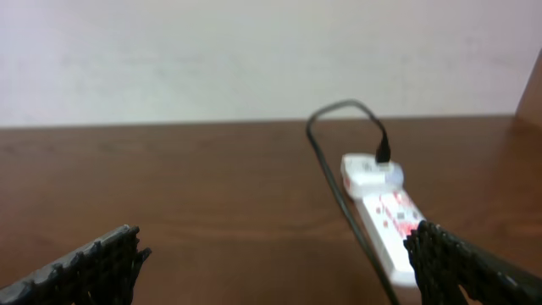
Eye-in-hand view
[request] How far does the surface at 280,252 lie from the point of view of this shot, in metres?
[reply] approx. 0.305 metres
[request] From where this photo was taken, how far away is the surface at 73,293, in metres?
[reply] approx. 0.068 metres
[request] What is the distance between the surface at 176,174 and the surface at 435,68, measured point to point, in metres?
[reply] approx. 0.561 metres
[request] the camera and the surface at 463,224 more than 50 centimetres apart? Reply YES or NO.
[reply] NO
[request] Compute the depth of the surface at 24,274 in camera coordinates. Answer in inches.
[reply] approx. 11.7 inches
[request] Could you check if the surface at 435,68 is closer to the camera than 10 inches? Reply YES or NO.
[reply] NO
